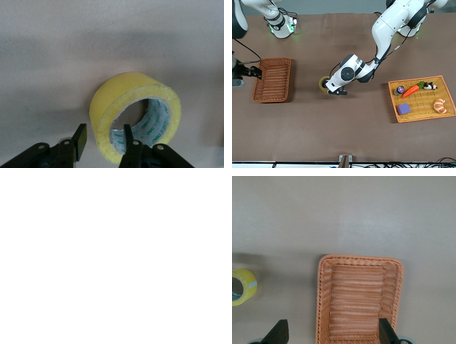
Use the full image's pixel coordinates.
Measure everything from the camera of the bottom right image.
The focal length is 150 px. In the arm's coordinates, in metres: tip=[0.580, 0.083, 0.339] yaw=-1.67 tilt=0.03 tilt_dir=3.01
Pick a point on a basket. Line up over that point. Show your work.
Basket: pixel (398, 289)
Where the gripper would land: (339, 268)
Offset right in the picture ≈ 0.175 m
Offset up in the picture ≈ -0.056 m
Picture right, in the arm's axes = (cos(yaw), sin(yaw)) = (cos(-1.67), sin(-1.67)) = (-0.099, -0.995)
Picture up, in the arm's axes = (-sin(yaw), cos(yaw)) = (0.995, -0.099)
Move = offset right × picture right + offset up × picture up = 0.175 × (-0.099, -0.995) + (-0.056) × (0.995, -0.099) = (-0.073, -0.169) m
Target = tip + move = (0.580, 0.083) + (-0.073, -0.169) = (0.507, -0.086) m
Length of the move = √((-0.073)² + (-0.169)²) = 0.184 m
Lined up before the move (within 0.02 m)? 0.184 ≥ 0.02, so no
